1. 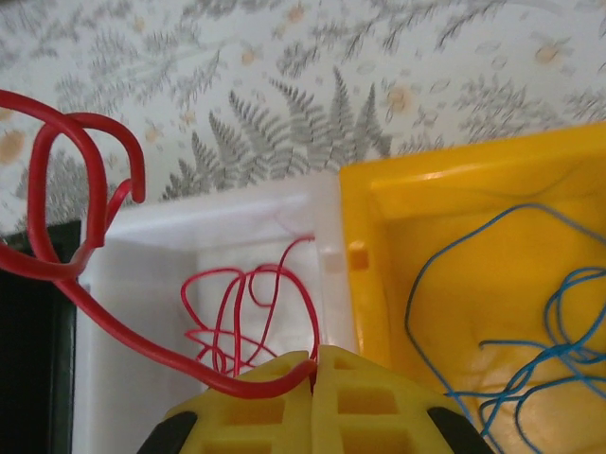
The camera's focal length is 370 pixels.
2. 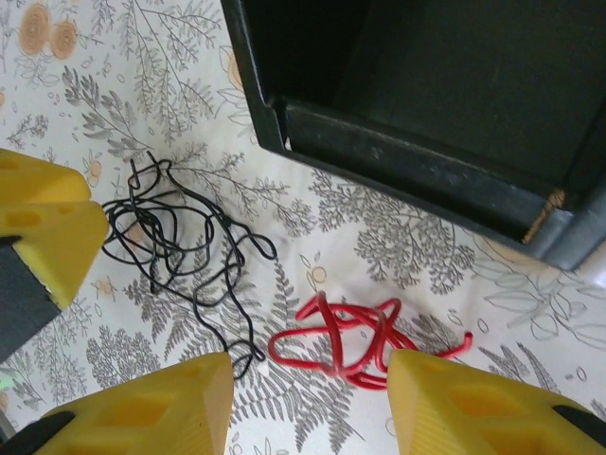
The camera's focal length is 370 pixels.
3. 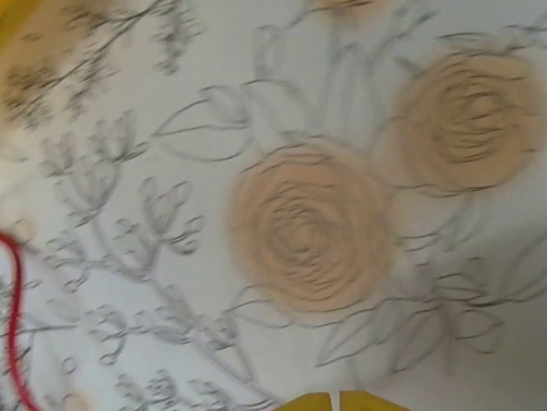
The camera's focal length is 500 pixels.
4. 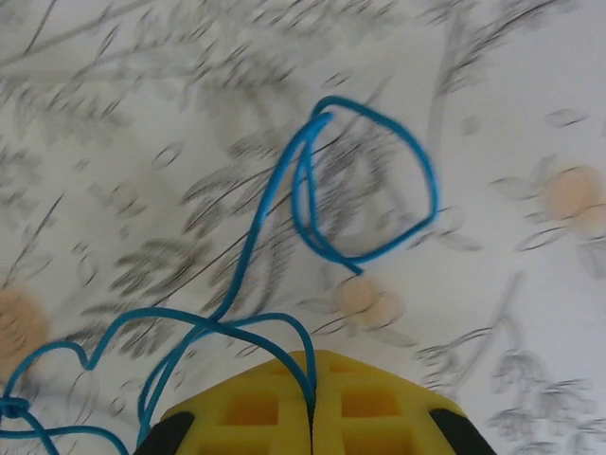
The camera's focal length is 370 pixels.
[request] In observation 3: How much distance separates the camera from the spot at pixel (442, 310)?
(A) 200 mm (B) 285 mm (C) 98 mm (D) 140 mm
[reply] C
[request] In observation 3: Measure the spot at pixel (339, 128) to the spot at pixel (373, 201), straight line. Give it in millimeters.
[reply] 17 mm
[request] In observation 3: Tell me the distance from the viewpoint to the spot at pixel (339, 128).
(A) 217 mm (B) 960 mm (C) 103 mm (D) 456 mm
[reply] C
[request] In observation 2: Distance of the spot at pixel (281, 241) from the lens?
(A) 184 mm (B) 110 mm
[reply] A
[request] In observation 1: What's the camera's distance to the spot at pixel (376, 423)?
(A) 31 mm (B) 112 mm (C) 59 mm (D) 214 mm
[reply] C
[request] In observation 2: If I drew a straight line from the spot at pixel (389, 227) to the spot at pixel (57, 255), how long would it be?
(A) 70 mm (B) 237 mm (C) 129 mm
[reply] C
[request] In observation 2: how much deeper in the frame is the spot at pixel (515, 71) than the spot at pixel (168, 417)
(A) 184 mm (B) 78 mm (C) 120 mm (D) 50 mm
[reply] B
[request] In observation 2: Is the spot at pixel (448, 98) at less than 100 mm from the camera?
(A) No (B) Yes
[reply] A
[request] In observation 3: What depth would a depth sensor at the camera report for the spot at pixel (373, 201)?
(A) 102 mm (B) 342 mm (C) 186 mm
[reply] A
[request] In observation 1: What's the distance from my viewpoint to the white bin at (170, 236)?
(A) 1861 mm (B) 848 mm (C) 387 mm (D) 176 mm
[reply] D
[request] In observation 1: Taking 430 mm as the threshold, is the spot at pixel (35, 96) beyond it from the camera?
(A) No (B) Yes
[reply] A
